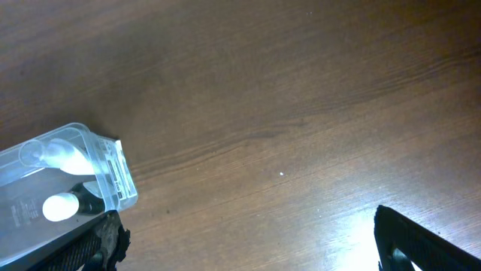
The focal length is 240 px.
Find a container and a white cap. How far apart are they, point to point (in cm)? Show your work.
Container: at (71, 157), depth ~ 31.1 cm
White cap: at (61, 204), depth ~ 28.5 cm
Offset across the image ~ 5.3 cm
Depth offset = 31.1 - 28.5 = 2.6 cm
Total distance = sqrt(offset across the image**2 + depth offset**2) = sqrt(5.3**2 + 2.6**2) = 5.9 cm
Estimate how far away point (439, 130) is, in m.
0.380
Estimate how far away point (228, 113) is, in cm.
39.9
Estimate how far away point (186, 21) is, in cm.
42.2
